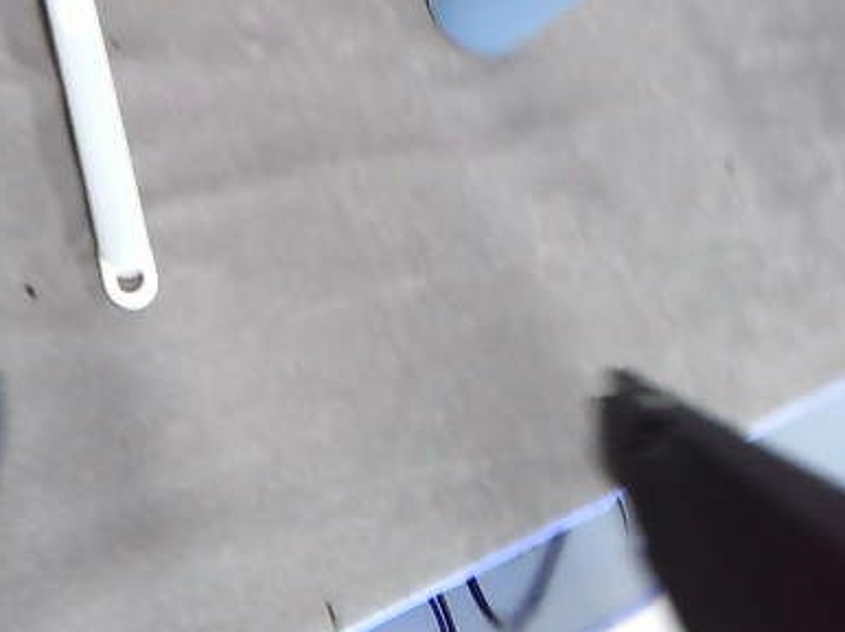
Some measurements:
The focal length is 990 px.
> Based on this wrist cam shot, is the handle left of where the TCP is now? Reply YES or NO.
YES
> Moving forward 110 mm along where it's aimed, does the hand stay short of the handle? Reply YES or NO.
YES
